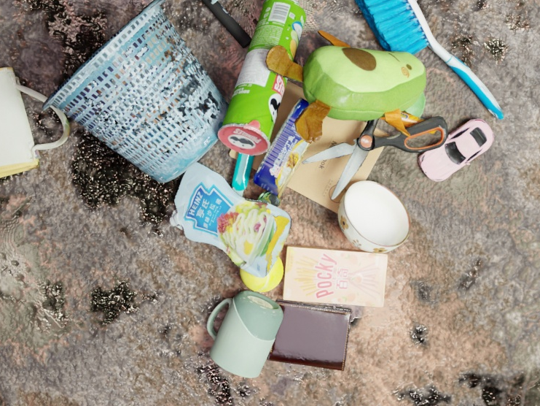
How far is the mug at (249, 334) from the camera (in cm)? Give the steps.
Edges: (256, 292), (225, 370)
True size ≈ 12.8 cm
Size in the image = sqrt((256 - 225)^2 + (370 - 292)^2) = 84 px
Focal length ≈ 670 px
Distance = focal length * true size / size in the image = 670 * 12.8 / 84 = 102.1 cm
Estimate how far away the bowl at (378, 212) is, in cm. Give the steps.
Edges: (371, 180), (371, 252)
True size ≈ 10.8 cm
Size in the image = 252 - 180 = 72 px
Distance = focal length * true size / size in the image = 670 * 10.8 / 72 = 100.5 cm
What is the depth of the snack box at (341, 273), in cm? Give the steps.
Edges: (284, 273), (385, 281)
True size ≈ 15.7 cm
Size in the image = sqrt((385 - 284)^2 + (281 - 273)^2) = 101 px
Distance = focal length * true size / size in the image = 670 * 15.7 / 101 = 104.1 cm
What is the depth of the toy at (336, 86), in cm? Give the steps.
Edges: (268, 67), (425, 68)
True size ≈ 21.8 cm
Size in the image = sqrt((425 - 268)^2 + (68 - 67)^2) = 157 px
Distance = focal length * true size / size in the image = 670 * 21.8 / 157 = 93.0 cm
